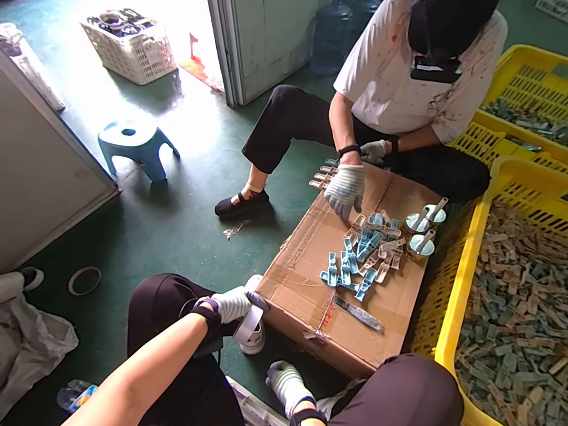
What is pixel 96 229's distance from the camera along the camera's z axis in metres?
1.010

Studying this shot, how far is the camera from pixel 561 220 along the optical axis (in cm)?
85.1

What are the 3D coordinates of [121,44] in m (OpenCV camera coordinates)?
(-0.812, -0.843, 1.230)

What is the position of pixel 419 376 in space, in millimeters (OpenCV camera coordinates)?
(238, 287, 432)

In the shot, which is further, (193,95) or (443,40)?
(193,95)

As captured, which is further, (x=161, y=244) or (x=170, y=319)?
(x=161, y=244)

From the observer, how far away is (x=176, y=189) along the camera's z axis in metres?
1.137

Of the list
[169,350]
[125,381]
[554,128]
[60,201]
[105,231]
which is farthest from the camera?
[554,128]

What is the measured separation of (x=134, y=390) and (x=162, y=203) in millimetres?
855

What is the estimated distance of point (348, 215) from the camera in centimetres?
70.6

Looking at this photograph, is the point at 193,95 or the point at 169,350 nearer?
the point at 169,350

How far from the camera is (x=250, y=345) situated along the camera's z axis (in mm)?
787

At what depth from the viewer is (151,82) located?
1434 millimetres

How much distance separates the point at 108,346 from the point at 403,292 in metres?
0.982

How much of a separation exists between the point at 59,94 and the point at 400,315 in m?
1.702

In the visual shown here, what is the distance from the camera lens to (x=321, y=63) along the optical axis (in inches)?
68.39

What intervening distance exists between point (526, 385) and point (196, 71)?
2060 millimetres

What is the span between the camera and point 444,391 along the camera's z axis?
407 millimetres

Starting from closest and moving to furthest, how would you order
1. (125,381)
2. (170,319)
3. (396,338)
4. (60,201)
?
(125,381) < (170,319) < (396,338) < (60,201)

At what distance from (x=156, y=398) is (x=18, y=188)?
78.3 centimetres

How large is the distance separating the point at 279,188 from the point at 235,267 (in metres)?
0.426

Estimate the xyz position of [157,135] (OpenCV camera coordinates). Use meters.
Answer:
(-0.551, -0.338, 1.069)

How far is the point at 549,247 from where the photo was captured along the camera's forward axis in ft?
2.847
